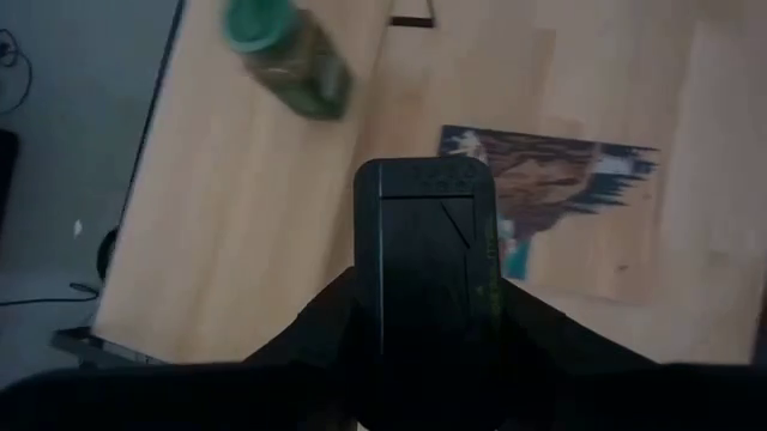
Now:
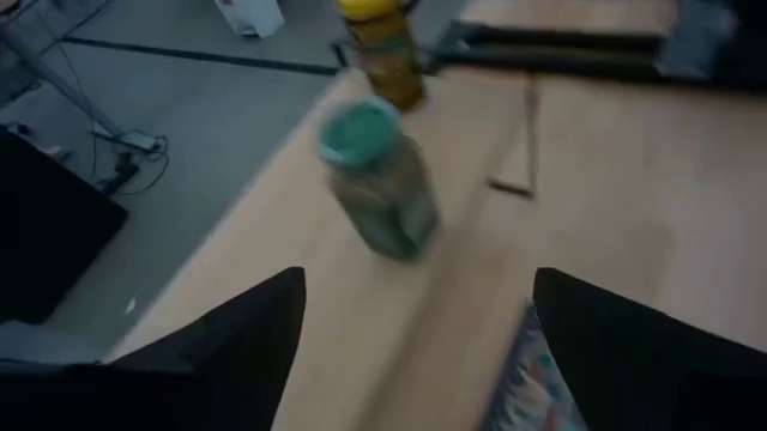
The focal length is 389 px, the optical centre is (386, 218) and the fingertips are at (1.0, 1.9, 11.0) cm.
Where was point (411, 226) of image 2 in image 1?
[329, 90]
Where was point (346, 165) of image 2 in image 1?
[257, 51]
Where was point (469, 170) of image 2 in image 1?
[367, 18]
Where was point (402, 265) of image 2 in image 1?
[330, 123]
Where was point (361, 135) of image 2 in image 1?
[262, 21]
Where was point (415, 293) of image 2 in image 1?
[347, 144]
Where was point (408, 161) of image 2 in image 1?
[311, 34]
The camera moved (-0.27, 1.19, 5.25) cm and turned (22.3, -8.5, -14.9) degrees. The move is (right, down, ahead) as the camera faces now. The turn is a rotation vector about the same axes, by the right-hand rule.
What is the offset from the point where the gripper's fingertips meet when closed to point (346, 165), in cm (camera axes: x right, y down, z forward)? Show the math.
In image 1: (257, 51)
Lens distortion: small
Without the rotation = (257, 51) rotated by (-22.3, 8.5, 14.9) degrees = (350, 196)
Disparity in y = 196 - 165 = 31 px
Pixels from centre = 196 - 218 = -22 px
Depth = (focal length · move down - pixels from centre · move ahead) / disparity = (389 · 1.19 - (-22) · 5.25) / 31 = (462.91 - (-115.5)) / 31 = 578.41 / 31 = 18.7 cm
Right of the camera = (x - centre x) · depth / focal length = (346 - 386) · 18.7 / 389 = -1.9 cm
Down from the camera = (y - centre y) · depth / focal length = (165 - 218) · 18.7 / 389 = -2.5 cm
From the fingertips = (right, down, depth) - fingertips = (-1.9, -2.5, 18.7) - (1.0, 1.9, 11.0) = (-2.9, -4.4, 7.7) cm
Between the fingers? no
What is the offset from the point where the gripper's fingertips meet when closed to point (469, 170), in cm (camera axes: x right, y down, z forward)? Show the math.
In image 1: (367, 18)
Lens distortion: small
Without the rotation = (367, 18) rotated by (-22.3, 8.5, 14.9) degrees = (452, 191)
Disparity in y = 191 - 170 = 21 px
Pixels from centre = 191 - 218 = -27 px
Depth = (focal length · move down - pixels from centre · move ahead) / disparity = (389 · 1.19 - (-27) · 5.25) / 21 = (462.91 - (-141.75)) / 21 = 604.66 / 21 = 28.8 cm
Right of the camera = (x - centre x) · depth / focal length = (469 - 386) · 28.8 / 389 = 6.1 cm
Down from the camera = (y - centre y) · depth / focal length = (170 - 218) · 28.8 / 389 = -3.6 cm
From the fingertips = (right, down, depth) - fingertips = (6.1, -3.6, 28.8) - (1.0, 1.9, 11.0) = (5.1, -5.5, 17.8) cm
Between the fingers? no
